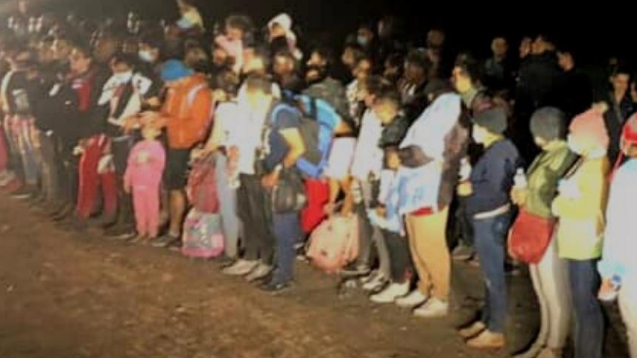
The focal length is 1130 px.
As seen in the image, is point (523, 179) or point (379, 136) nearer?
point (523, 179)

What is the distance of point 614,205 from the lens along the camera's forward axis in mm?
6364

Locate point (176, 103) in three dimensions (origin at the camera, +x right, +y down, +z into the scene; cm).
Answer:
(-129, -69, 1035)

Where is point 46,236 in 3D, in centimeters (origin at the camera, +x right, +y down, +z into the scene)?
(-264, 55, 1126)

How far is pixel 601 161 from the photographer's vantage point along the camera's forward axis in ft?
22.1

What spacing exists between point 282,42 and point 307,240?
9.34 feet

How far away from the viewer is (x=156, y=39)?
508 inches

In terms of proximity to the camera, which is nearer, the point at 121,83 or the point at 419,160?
the point at 419,160

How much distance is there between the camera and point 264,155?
9330mm

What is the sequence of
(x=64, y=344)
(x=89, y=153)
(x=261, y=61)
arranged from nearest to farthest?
1. (x=64, y=344)
2. (x=261, y=61)
3. (x=89, y=153)

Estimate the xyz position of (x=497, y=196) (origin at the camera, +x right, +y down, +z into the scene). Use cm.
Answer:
(121, 12, 769)

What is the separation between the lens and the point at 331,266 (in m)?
9.52

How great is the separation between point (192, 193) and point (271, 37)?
2.94 m

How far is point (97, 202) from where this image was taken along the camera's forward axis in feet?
40.2

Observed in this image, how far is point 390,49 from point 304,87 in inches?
116

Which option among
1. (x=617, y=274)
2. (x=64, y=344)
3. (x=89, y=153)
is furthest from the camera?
(x=89, y=153)

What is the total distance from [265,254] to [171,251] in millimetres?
1152

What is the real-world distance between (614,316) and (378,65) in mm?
4129

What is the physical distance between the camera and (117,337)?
823 centimetres

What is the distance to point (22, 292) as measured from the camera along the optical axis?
938 cm

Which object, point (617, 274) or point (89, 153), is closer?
point (617, 274)

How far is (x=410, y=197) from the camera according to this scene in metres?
8.32

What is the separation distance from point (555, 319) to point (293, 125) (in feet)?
9.12
